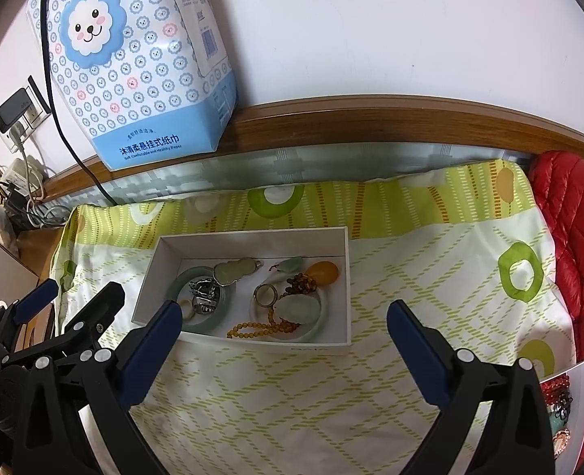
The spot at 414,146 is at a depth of two hundred forty-three millimetres.
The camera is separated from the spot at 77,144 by two hundred seventy-eight millimetres.
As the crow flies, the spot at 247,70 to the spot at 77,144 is three hundred twenty-two millimetres.
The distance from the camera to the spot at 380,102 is one hundred ninety-nine millimetres.
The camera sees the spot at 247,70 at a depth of two hundred five millimetres.
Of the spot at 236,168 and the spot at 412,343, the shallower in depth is the spot at 412,343.
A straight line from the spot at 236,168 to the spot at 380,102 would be one hundred eighty-three millimetres long.
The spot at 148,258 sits two hundred seventy-four millimetres from the camera.
